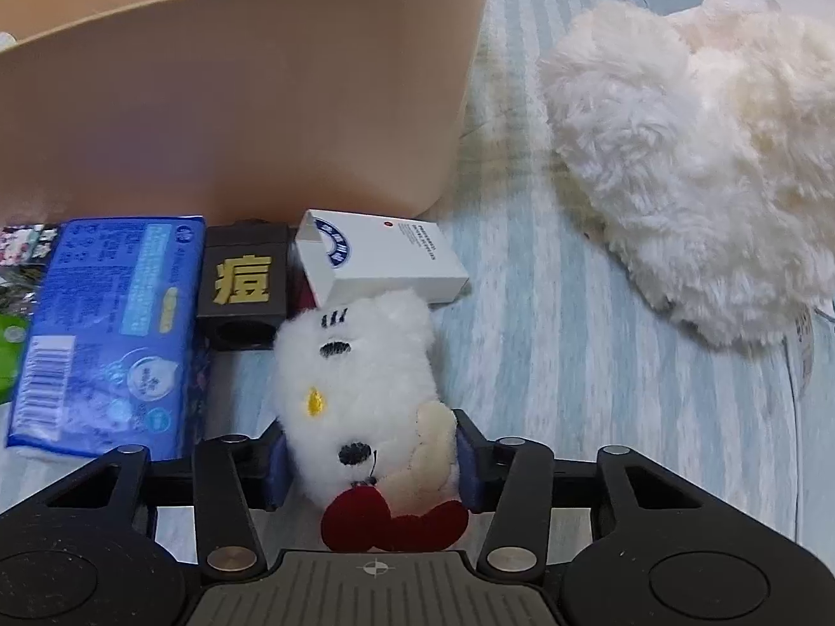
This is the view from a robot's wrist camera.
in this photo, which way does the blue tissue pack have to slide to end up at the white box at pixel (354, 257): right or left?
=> Right
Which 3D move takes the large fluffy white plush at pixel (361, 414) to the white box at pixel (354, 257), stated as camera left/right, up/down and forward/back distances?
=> Left by 0.3 cm / up by 4.6 cm / forward by 3.4 cm
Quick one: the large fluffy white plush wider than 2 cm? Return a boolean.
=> True
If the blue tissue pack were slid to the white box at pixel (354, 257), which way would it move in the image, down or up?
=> Up
